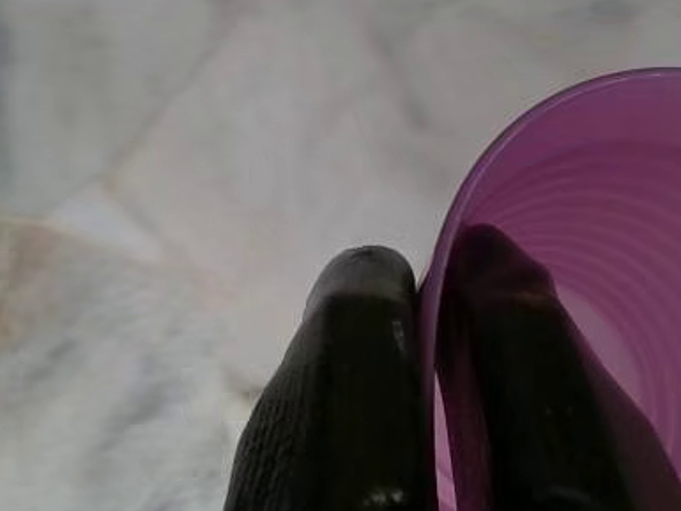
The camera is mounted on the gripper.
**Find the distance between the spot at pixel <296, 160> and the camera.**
About 30.9 inches from the camera.

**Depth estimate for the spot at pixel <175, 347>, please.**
Somewhere near 30.9 inches.

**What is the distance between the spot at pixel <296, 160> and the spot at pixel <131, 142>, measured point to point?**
~7.7 inches

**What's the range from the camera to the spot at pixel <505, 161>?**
Somewhere near 4.0 inches.

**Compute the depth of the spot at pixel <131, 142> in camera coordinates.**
It's 32.4 inches away.

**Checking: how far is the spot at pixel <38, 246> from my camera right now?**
Estimated at 32.9 inches.

